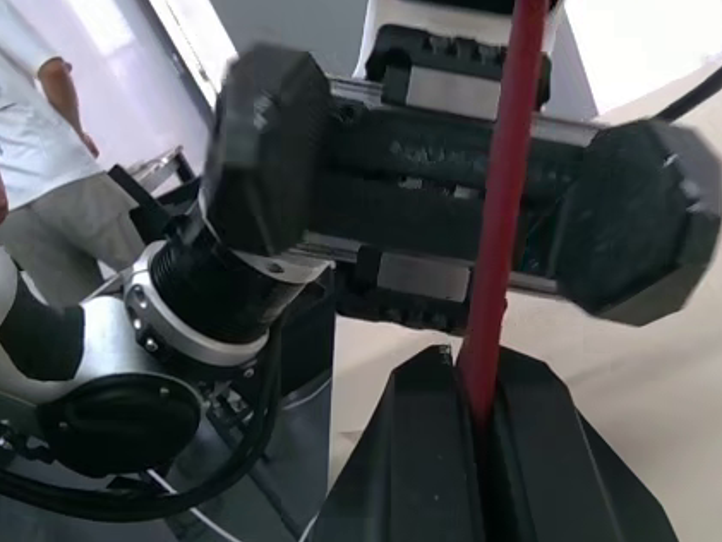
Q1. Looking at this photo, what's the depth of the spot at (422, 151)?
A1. Roughly 0.132 m.

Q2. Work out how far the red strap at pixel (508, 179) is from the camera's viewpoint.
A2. Roughly 0.074 m.

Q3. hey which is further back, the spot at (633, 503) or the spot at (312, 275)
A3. The spot at (312, 275).

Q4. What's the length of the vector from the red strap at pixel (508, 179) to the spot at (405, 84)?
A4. Roughly 0.068 m.

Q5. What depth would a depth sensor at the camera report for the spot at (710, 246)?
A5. Roughly 0.080 m.

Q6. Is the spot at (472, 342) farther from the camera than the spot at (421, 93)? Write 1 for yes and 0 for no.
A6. 0

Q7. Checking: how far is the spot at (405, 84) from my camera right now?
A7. Roughly 0.136 m.

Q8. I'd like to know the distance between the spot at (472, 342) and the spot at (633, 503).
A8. Roughly 0.024 m.

